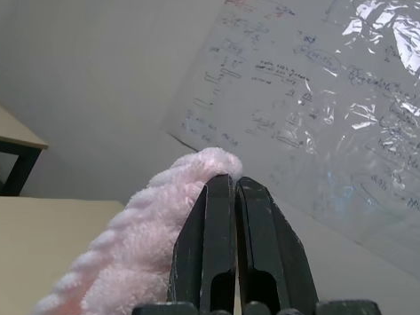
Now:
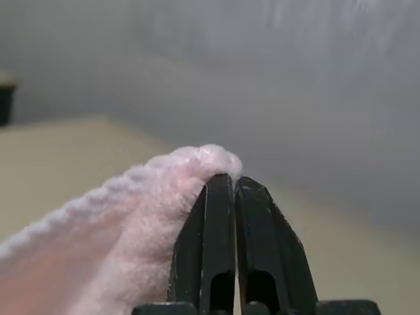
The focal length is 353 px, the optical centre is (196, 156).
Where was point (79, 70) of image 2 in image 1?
[106, 149]
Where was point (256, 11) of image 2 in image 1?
[288, 140]
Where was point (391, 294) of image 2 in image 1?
out of view
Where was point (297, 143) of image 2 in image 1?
hidden
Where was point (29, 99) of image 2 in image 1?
[49, 163]
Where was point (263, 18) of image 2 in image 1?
[293, 148]
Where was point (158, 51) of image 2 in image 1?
[187, 153]
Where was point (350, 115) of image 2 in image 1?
[364, 263]
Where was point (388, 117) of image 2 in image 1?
[403, 275]
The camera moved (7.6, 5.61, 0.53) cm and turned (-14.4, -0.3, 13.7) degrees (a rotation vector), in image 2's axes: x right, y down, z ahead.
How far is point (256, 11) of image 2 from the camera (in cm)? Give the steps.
Same point in image 1: (288, 140)
Lens distortion: small
Corrected for the turn = (288, 140) rotated by (14.4, 0.3, -13.7) degrees = (277, 26)
Parallax in x = 277 - 256 = 21 px
Pixels from centre = 277 - 196 = 81 px
Depth = (focal length × move right - pixels from centre × move ahead) / parallax = (353 × 7.6 - 81 × 0.53) / 21 = (2682.8 - 42.93) / 21 = 2639.87 / 21 = 125.7 cm
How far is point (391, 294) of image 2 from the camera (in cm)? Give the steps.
Same point in image 1: out of view, so can't triangulate
Estimated depth ≈ 68.4 cm
